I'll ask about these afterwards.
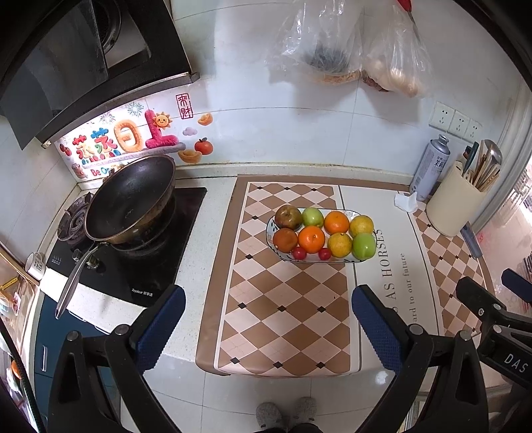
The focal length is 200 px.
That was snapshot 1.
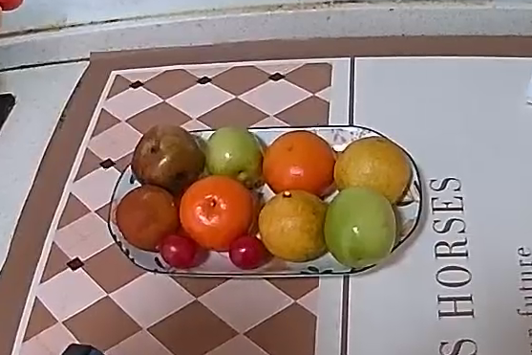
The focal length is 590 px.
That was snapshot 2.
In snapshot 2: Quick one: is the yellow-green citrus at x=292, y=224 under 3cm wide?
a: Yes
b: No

b

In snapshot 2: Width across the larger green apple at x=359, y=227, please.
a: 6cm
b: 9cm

a

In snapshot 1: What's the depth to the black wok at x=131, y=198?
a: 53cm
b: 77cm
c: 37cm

a

